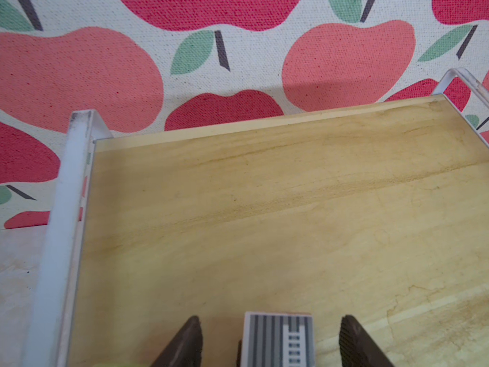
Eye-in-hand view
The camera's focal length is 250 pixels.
Q: Tell the distance of the fingers tips to the grey striped roof. Give it in metres. Number only.
A: 0.015
Q: Vertically, in the gripper's view, how far is the shelves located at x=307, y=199 from the jaws' center line? Give it in metres.
A: 0.011 up
Q: Before grasping the shelves, should you move the gripper right?
A: yes
Q: Along the line the hand is pointing, how far ahead of the fingertips does the shelves lie? Give it in metres. Number only.
A: 0.073
